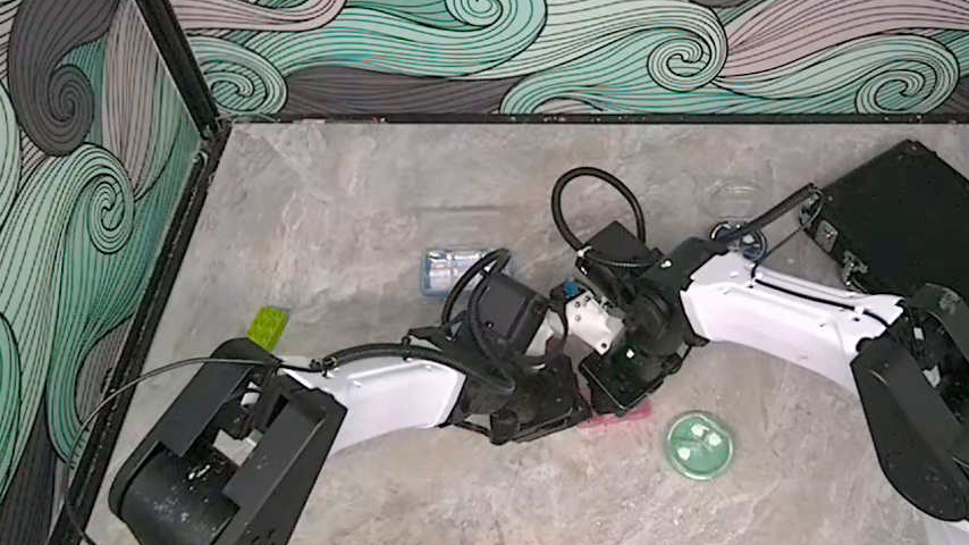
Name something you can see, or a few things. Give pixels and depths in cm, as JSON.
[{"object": "green round pillbox", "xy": [700, 446], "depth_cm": 89.9}]
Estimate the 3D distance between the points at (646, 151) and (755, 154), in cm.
15.8
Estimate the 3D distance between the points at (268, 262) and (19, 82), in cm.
35.0
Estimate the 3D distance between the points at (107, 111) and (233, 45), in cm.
21.6
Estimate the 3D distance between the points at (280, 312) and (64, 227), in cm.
25.7
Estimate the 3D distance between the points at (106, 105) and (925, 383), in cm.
96.6
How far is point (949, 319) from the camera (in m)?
0.538
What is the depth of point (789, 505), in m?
0.872
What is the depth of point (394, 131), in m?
1.236
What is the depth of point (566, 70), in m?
1.202
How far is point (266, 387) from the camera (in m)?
0.522
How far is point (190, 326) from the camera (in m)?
1.011
